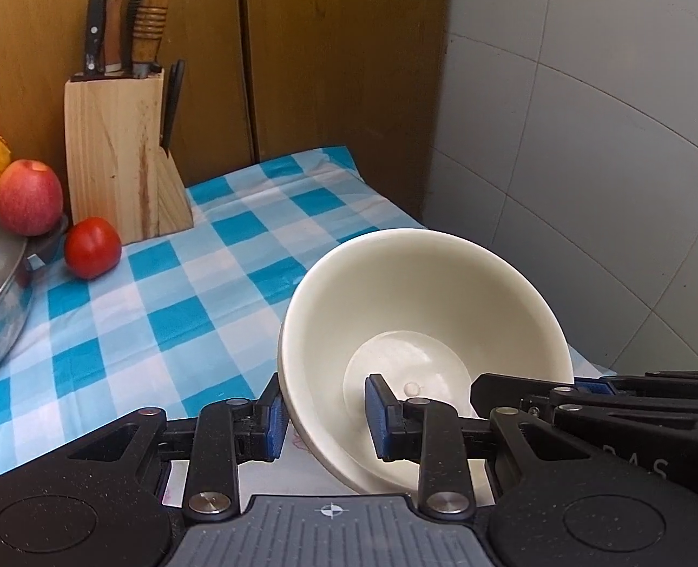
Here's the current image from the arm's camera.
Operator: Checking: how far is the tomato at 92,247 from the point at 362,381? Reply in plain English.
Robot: I get 36.4 cm.
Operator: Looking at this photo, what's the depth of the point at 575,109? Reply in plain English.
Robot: Estimated at 49.0 cm.
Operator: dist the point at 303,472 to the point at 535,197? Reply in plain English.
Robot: I get 58.2 cm.
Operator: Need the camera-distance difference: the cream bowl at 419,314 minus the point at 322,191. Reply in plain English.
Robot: I'd say -36.9 cm.
